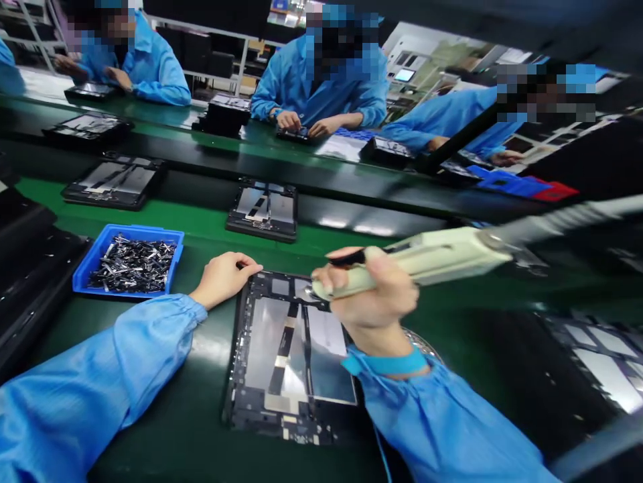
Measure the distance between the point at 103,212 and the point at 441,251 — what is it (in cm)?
50.5

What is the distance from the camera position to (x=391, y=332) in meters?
0.225

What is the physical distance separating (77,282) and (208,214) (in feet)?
1.030

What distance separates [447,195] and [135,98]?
1444 mm

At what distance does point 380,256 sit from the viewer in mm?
188

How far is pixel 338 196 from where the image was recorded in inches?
29.56

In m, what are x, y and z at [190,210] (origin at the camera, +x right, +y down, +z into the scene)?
(-0.284, -0.097, 0.420)

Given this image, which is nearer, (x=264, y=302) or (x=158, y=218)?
(x=264, y=302)

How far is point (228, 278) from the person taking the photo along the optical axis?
0.270 metres

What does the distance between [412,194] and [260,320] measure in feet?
3.239

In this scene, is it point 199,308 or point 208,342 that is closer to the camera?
point 199,308

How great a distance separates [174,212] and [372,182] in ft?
2.851

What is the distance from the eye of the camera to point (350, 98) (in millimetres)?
1069

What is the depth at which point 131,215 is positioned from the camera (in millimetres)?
325

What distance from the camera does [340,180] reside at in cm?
106.3

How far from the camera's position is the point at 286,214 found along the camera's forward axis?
1.663ft

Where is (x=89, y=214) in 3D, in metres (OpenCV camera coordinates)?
(-0.435, -0.073, 0.278)

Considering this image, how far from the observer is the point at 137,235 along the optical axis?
26.2cm

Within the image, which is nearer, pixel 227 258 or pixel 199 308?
pixel 199 308

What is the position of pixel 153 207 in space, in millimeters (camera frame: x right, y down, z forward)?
(-346, -102, 366)

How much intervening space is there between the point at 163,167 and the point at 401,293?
587mm
